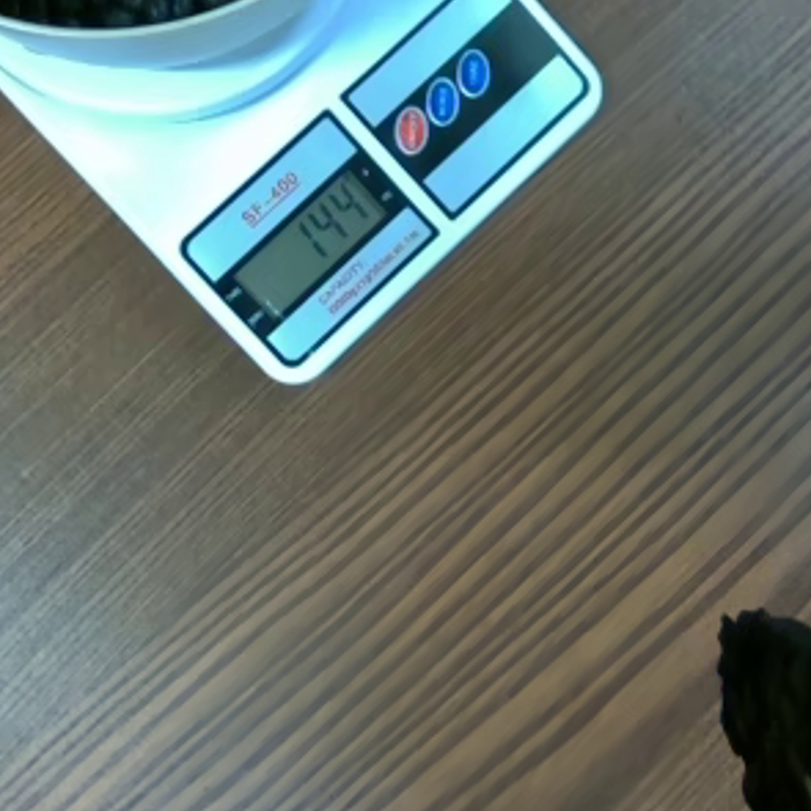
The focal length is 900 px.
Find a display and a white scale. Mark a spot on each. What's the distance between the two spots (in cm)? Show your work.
Display: pixel (339, 221), depth ≈ 29.5 cm
White scale: pixel (303, 166), depth ≈ 29.2 cm
Difference across the image ≈ 2.1 cm
Depth difference = 29.5 - 29.2 = 0.3 cm
Distance = sqrt(difference across the image^2 + depth difference^2) = sqrt(2.1^2 + 0.3^2) = 2.1 cm
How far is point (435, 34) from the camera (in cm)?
29.7
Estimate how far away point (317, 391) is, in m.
0.309
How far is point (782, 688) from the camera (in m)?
0.089
